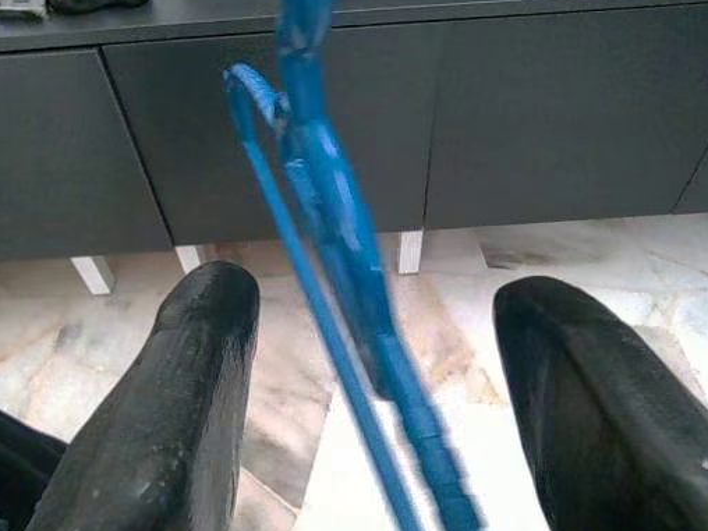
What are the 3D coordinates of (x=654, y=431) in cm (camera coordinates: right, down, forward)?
(3.2, 1.8, 6.1)

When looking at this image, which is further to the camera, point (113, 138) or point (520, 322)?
point (113, 138)

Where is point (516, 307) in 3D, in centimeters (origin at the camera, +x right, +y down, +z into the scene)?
(2.6, 0.7, 9.3)

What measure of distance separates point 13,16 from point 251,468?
67.5cm

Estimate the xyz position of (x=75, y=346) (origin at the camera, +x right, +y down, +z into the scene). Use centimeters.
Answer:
(-49.6, 14.5, 100.1)

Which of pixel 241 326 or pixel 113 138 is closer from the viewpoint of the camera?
pixel 241 326

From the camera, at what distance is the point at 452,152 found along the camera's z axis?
2.550ft

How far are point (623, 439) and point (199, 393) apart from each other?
0.154 feet

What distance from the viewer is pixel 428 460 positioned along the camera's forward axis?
0.067m

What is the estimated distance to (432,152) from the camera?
0.774 m

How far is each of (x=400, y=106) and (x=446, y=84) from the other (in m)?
0.061

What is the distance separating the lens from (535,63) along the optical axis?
0.681m

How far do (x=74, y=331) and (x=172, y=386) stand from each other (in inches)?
42.64

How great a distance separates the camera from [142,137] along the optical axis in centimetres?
71.6

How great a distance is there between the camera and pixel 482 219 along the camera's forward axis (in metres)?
0.877

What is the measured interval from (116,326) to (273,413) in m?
0.347

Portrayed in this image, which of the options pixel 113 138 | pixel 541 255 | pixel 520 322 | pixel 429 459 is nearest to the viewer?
pixel 429 459

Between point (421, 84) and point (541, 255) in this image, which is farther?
point (541, 255)

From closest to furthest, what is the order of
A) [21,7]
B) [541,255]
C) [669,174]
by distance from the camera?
[21,7] → [669,174] → [541,255]

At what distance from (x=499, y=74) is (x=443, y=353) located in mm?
482

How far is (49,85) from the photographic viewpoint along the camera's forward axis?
2.133ft

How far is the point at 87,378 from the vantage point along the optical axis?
95.8 centimetres

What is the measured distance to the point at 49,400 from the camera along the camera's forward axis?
0.933 m
